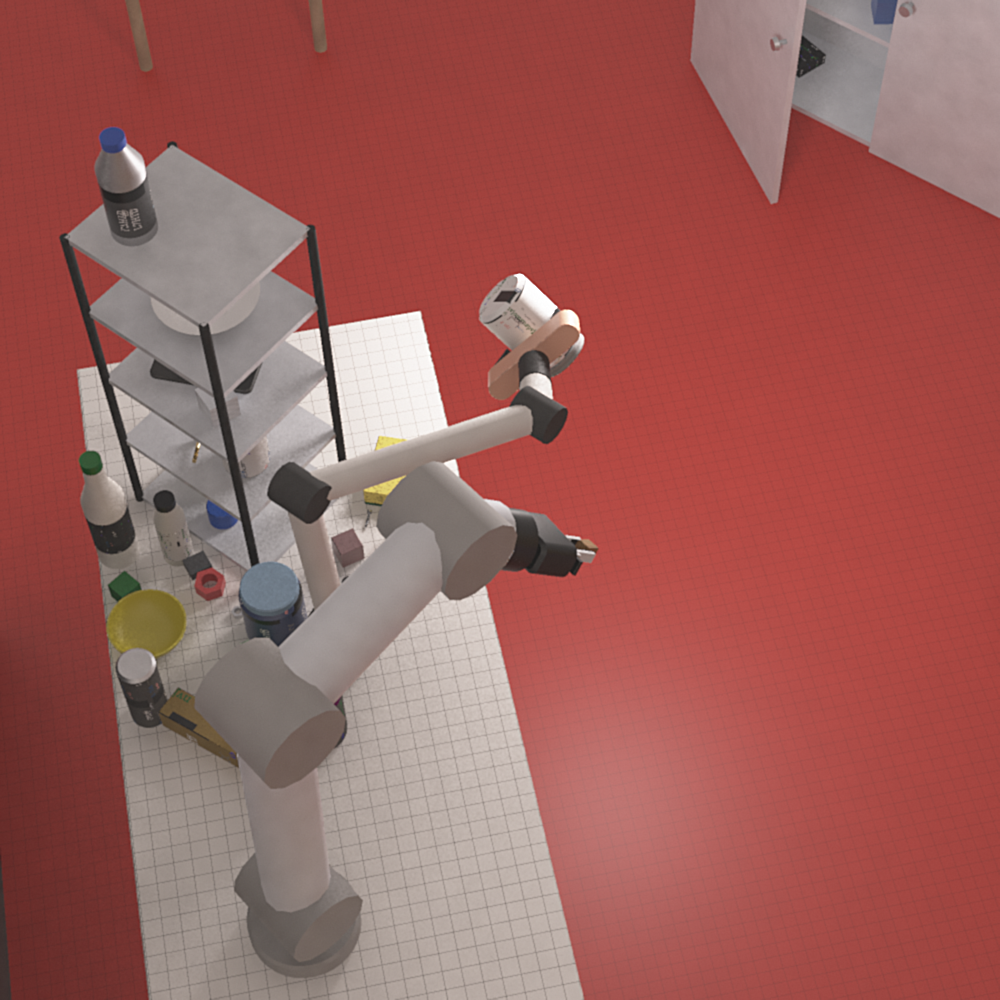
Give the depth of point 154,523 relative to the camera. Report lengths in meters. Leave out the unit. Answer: 2.85
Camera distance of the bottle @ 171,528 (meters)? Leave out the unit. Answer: 2.84
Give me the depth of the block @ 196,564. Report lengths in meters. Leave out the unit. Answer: 2.91
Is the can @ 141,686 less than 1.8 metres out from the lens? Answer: No.
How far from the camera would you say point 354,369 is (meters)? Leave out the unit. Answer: 3.12
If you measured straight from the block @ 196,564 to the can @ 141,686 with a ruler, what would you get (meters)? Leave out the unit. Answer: 0.28
